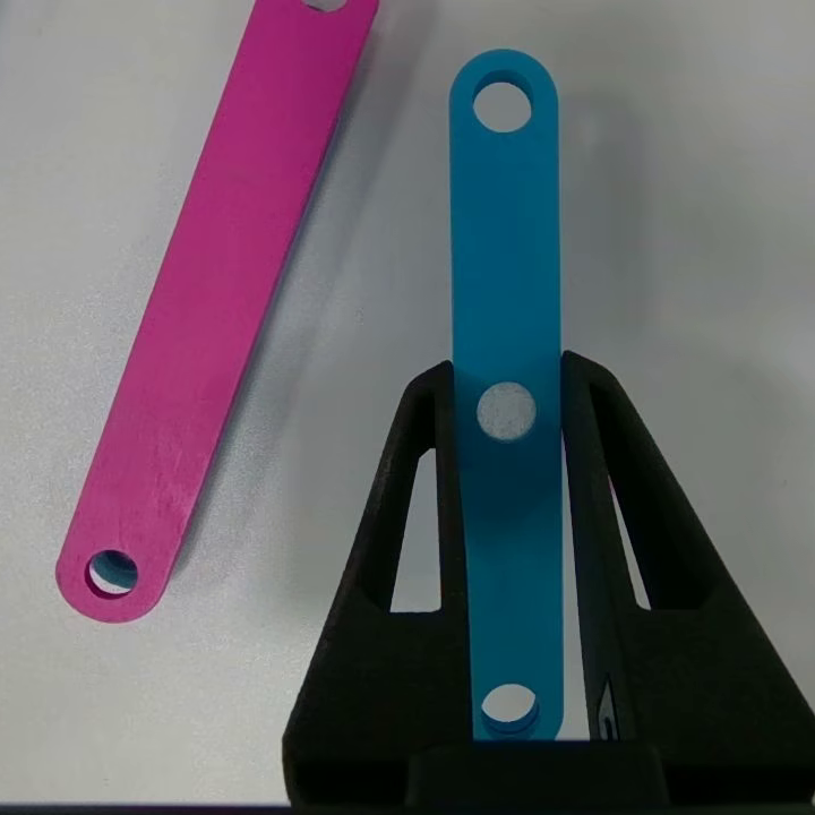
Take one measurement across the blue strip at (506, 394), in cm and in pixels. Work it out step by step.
Real span ≈ 1.8 cm
Edges: (455, 395), (559, 394)
Span in the image = √((559 − 455)² + (395 − 394)²) = 104 px
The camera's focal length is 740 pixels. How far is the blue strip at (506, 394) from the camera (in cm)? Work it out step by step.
Depth = focal length × real span / span in the image = 740 × 1.8 / 104 = 12.8 cm
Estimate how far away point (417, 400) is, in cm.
12.1
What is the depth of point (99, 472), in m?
0.13
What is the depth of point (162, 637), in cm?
15.0
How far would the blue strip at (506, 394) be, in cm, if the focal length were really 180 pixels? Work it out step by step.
Depth = focal length × real span / span in the image = 180 × 1.8 / 104 = 3.1 cm
